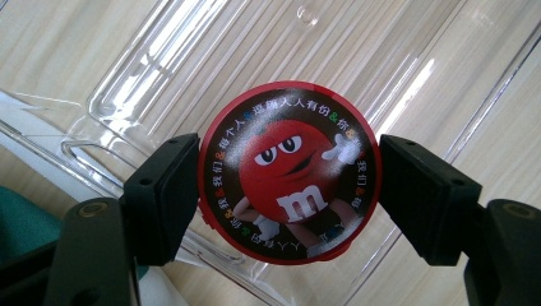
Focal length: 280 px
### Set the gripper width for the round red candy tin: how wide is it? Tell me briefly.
Measured across, the round red candy tin comes to 5.8 centimeters.

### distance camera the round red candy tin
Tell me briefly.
The round red candy tin is at a depth of 8.5 centimeters.

